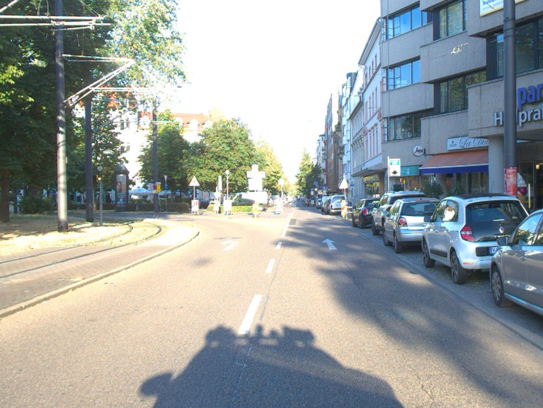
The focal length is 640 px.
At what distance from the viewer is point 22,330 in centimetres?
795

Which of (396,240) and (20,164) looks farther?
(20,164)

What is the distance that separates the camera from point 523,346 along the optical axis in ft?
22.7

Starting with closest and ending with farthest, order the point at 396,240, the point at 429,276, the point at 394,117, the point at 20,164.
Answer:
the point at 429,276 < the point at 396,240 < the point at 20,164 < the point at 394,117

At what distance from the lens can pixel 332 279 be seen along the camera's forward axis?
490 inches

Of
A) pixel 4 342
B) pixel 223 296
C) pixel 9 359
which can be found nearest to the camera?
pixel 9 359

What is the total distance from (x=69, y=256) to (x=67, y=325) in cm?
1044

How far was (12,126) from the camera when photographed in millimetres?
27149

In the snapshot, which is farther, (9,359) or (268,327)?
(268,327)

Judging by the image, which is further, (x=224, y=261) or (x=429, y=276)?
(x=224, y=261)

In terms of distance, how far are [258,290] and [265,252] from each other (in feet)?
25.0

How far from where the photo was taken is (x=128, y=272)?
14.5 metres

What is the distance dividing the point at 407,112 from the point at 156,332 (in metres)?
43.6

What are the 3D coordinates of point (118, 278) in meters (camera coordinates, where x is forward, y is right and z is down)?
(13.34, -3.10, 1.44)

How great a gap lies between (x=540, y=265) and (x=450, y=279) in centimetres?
473

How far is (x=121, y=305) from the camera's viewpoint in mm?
9701

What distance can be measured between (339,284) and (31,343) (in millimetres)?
5985

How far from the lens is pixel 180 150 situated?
78.3m

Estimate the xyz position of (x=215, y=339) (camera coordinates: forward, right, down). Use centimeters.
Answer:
(718, -62, 143)

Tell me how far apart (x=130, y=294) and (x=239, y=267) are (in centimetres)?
439

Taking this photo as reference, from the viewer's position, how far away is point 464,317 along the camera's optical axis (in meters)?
8.50

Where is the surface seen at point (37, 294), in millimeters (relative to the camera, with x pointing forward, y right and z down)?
(10618, -3757, 1386)

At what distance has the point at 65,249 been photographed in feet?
69.2
